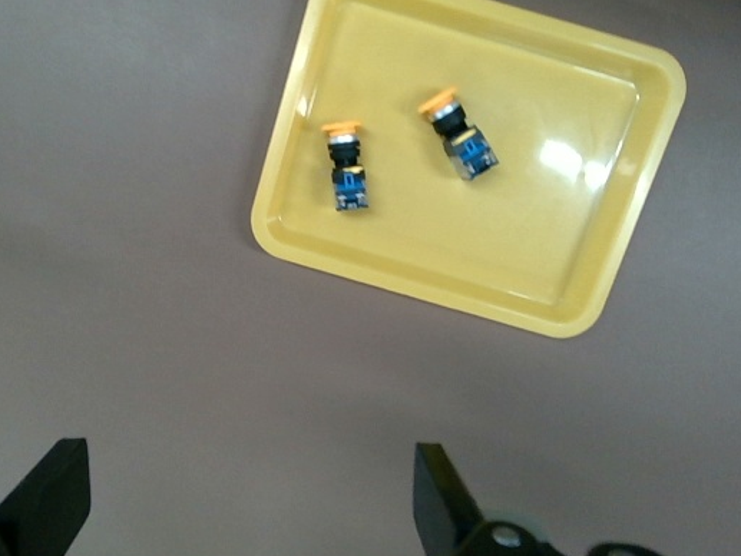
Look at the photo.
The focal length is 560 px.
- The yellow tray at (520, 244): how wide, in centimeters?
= 33.4
